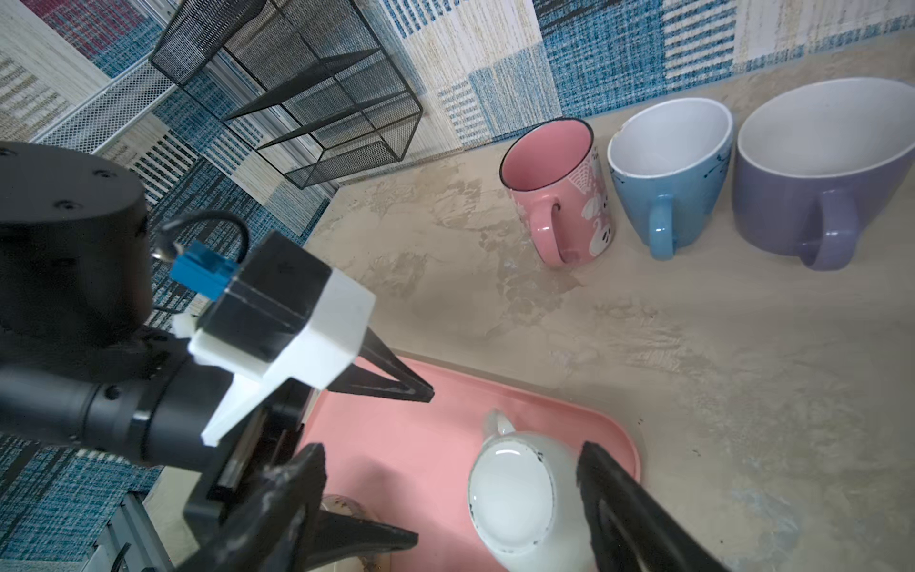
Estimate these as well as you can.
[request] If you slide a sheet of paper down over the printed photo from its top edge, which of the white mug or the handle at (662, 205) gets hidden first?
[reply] The handle
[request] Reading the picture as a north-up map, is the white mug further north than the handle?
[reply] No
